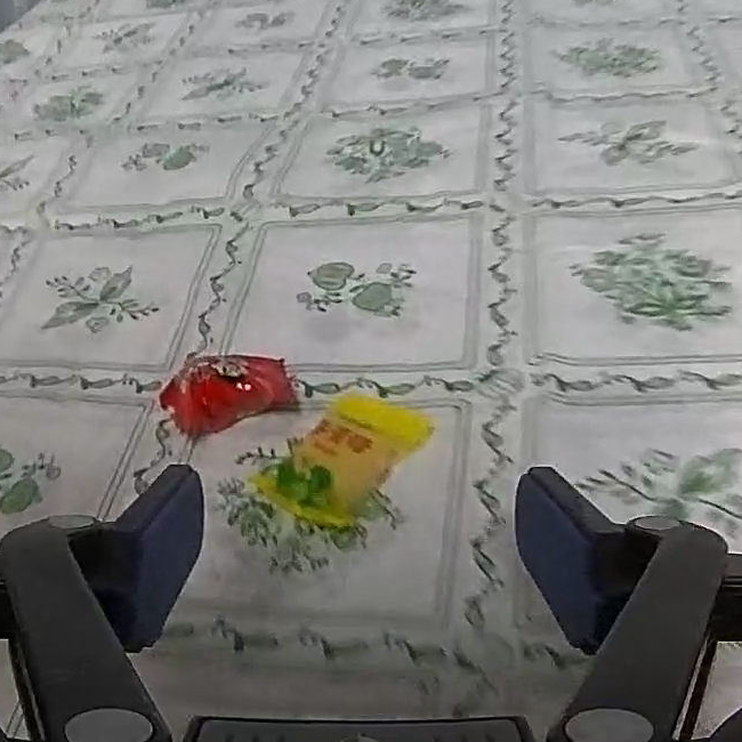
* **the red snack packet width (real):** 2.1 cm
* **the red snack packet max extent:** 3.9 cm
* **lens-to-red snack packet distance:** 25.1 cm
